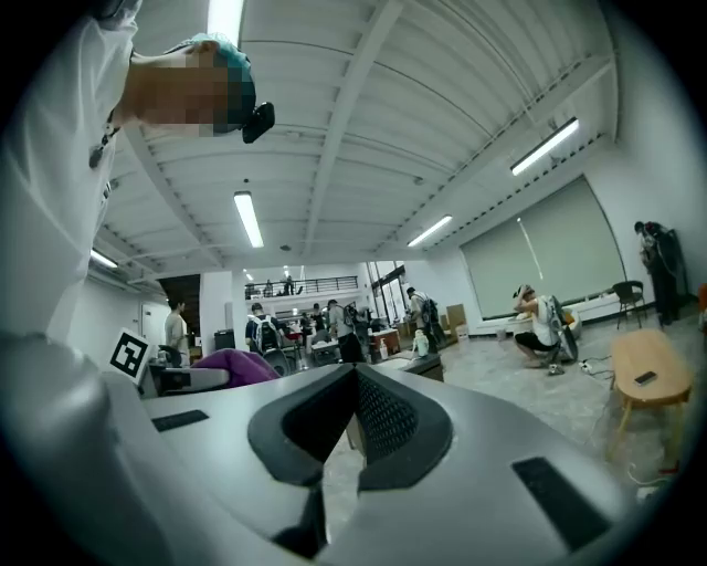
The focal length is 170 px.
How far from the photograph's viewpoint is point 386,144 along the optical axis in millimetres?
1501

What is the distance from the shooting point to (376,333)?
3.721 m

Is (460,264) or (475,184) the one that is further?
(460,264)

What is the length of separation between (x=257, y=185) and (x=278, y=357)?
2.195 metres

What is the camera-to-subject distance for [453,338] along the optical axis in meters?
4.044

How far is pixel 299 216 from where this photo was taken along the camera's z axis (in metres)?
2.464

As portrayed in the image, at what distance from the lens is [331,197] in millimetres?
2219

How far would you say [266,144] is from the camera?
122.0cm

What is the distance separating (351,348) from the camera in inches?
117.11

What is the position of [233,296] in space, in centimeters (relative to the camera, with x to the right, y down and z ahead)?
(-252.2, 28.4, 300.9)

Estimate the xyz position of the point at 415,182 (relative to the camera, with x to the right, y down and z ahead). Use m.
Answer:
(0.884, -1.468, 2.159)

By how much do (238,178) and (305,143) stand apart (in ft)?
2.871

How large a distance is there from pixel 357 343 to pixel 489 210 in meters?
4.225

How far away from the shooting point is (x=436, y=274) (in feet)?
16.090

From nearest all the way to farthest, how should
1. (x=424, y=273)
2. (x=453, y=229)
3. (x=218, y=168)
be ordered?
(x=218, y=168) < (x=453, y=229) < (x=424, y=273)

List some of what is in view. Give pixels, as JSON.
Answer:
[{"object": "railed mezzanine", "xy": [296, 289]}]

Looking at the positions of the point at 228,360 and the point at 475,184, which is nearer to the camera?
the point at 228,360

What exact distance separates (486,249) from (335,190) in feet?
12.754
